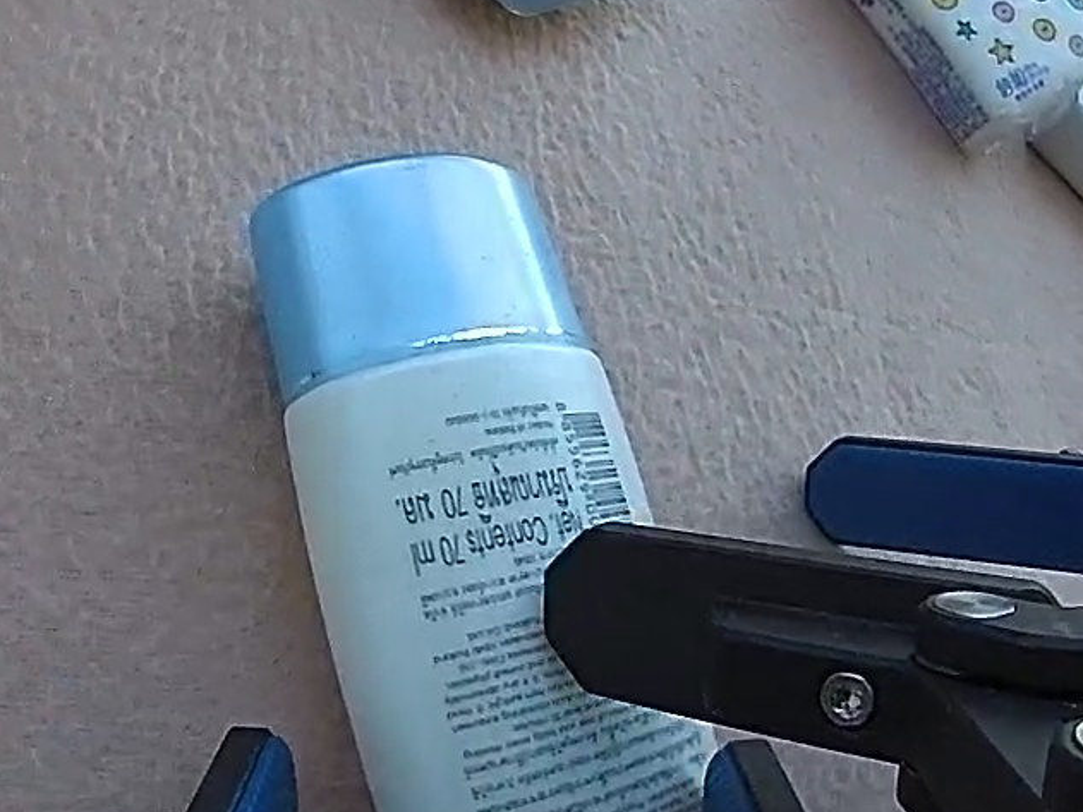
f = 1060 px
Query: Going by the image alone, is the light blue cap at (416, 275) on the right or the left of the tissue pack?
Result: left
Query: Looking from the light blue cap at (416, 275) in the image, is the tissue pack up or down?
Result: up
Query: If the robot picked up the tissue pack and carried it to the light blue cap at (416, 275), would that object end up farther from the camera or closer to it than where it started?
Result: closer
